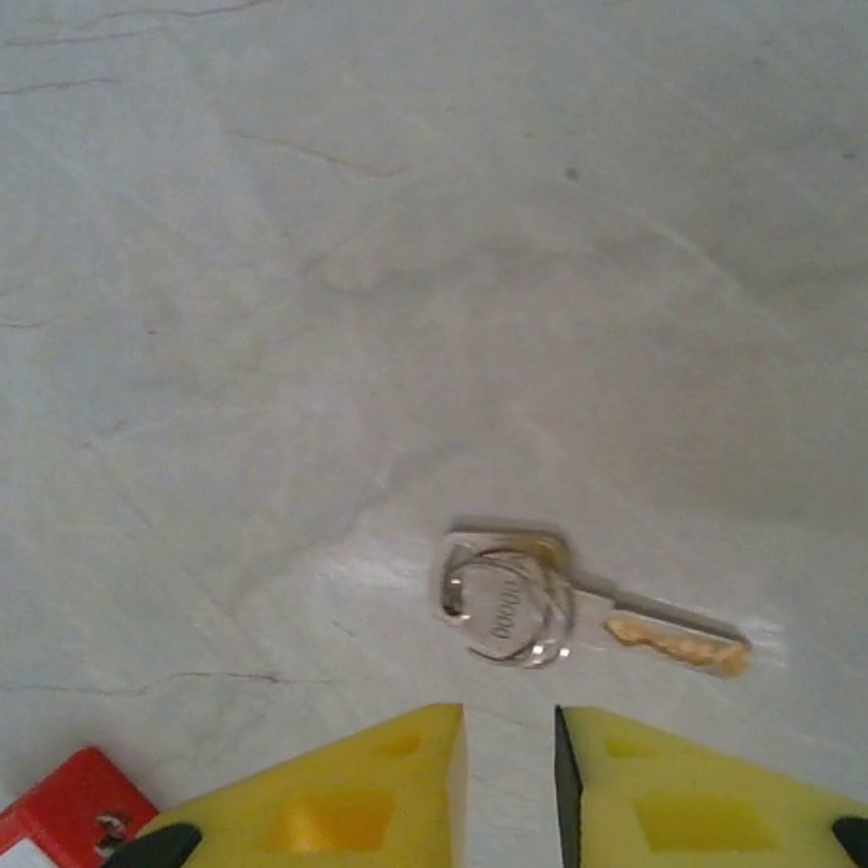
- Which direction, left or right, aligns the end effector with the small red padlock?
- left
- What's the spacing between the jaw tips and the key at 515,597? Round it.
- 4 cm
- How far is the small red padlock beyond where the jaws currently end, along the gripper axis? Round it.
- 4 cm
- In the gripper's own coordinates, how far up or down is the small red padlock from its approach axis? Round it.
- 7 cm down
